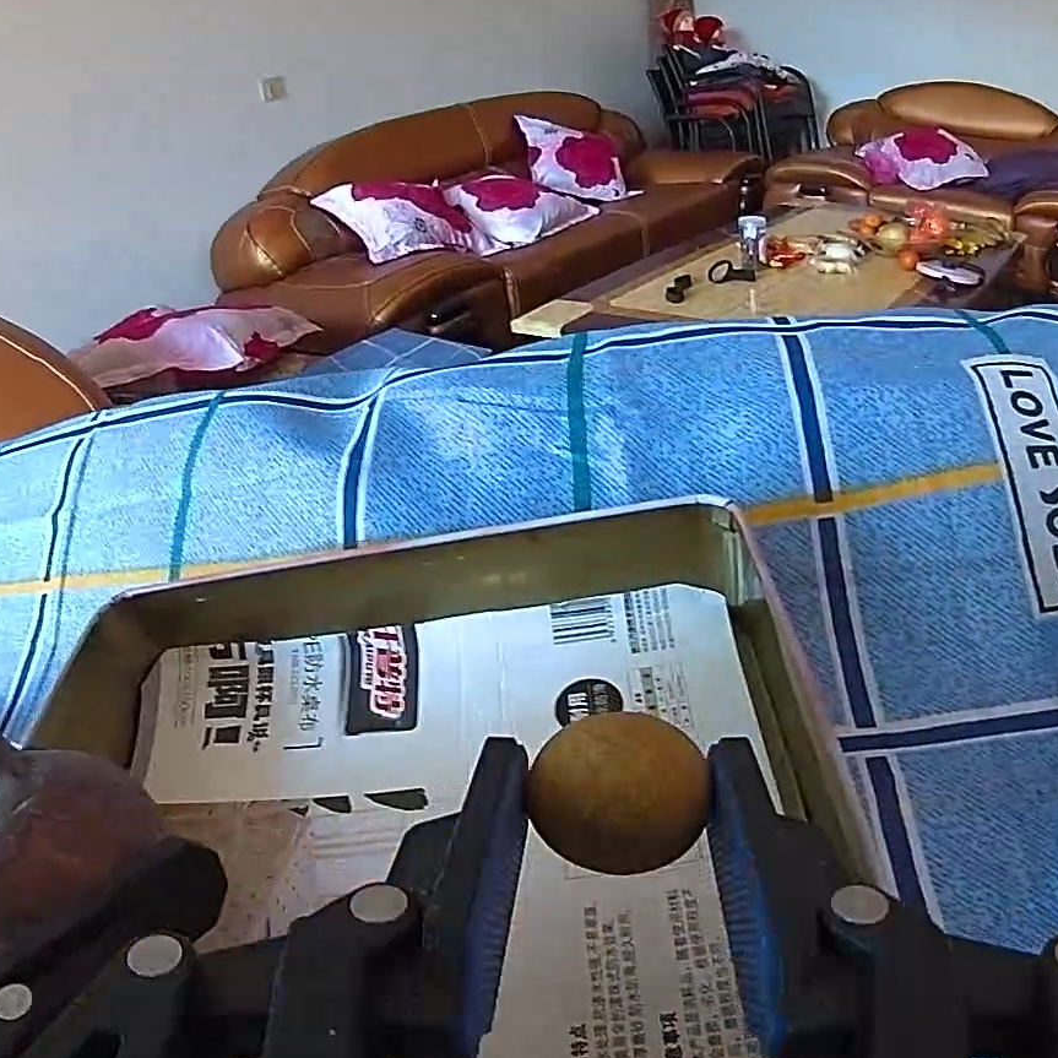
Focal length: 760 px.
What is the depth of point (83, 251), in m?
1.746
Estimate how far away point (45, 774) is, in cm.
10.3
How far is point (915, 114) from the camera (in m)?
2.815
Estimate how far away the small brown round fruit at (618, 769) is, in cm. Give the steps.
Physical size ≈ 2.5 cm
Opposite edges: (618, 712), (618, 874)
Size in pixels = 874 − 712 = 162 px
Distance from the camera = focal length × physical size / size in pixels = 760 × 2.5 / 162 = 11.7 cm
